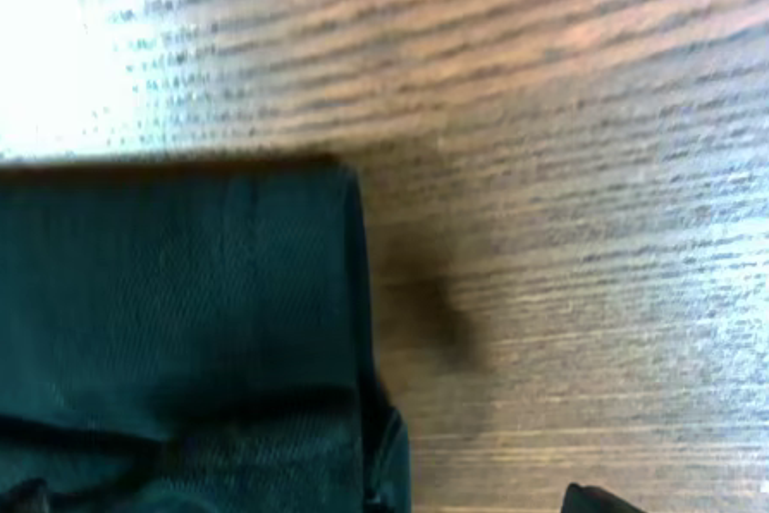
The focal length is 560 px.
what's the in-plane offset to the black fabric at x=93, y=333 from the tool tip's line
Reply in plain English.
Move 44 mm left and 21 mm up.
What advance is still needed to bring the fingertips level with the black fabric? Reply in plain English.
23 mm from the fingertips.
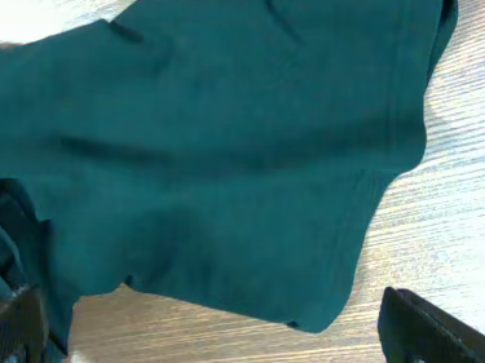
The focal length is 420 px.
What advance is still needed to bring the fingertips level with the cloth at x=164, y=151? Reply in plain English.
159 mm from the fingertips.
